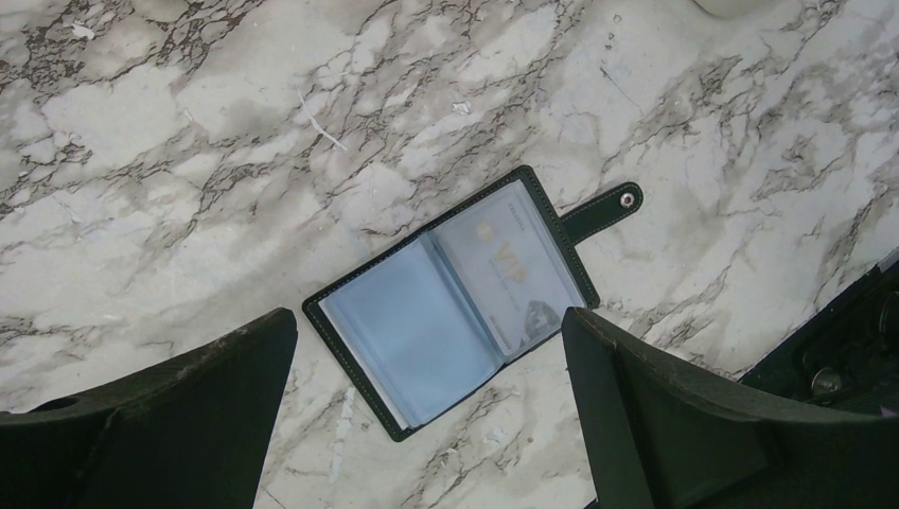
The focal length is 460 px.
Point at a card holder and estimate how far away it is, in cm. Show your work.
Position in the image: (454, 302)
Endpoints: (348, 373), (635, 184)
Apparent span = √((635 - 348)² + (373 - 184)²) = 344 px
True span ≈ 21.3 cm
Depth = focal length × true span / apparent span = 460 × 21.3 / 344 = 28.5 cm
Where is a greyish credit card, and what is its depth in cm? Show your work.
Position in the image: (494, 241)
Endpoints: (475, 205), (551, 334)
Apparent span = √((551 - 475)² + (334 - 205)²) = 150 px
True span ≈ 9.4 cm
Depth = focal length × true span / apparent span = 460 × 9.4 / 150 = 28.8 cm
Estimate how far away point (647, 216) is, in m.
0.31
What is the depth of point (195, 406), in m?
0.09
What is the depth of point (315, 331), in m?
0.26
